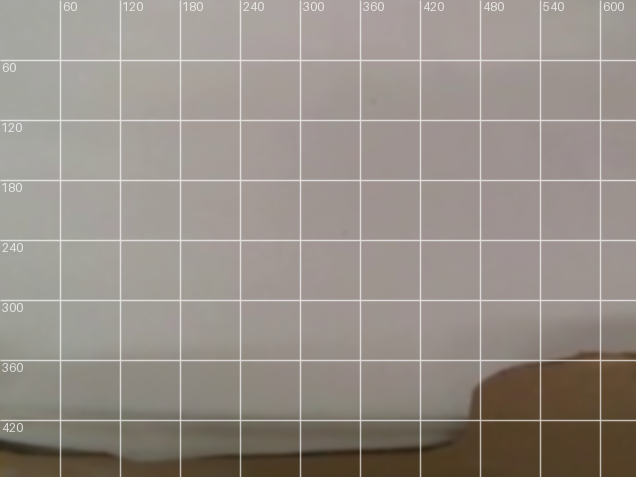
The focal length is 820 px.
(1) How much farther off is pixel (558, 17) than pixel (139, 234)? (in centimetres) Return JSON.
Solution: {"result_cm": 2.5}
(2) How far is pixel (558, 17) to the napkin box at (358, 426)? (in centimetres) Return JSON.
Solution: {"result_cm": 10.0}
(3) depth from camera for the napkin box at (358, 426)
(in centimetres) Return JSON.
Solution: {"result_cm": 13.5}
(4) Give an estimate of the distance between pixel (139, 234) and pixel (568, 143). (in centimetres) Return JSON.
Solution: {"result_cm": 8.2}
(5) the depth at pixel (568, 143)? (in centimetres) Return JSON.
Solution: {"result_cm": 15.4}
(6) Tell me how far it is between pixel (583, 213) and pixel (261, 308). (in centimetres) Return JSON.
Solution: {"result_cm": 6.0}
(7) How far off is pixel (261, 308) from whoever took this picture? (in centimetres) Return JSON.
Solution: {"result_cm": 14.0}
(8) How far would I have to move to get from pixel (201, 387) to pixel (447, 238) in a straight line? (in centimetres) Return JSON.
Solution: {"result_cm": 4.9}
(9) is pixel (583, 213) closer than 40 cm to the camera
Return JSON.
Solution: {"result": true}
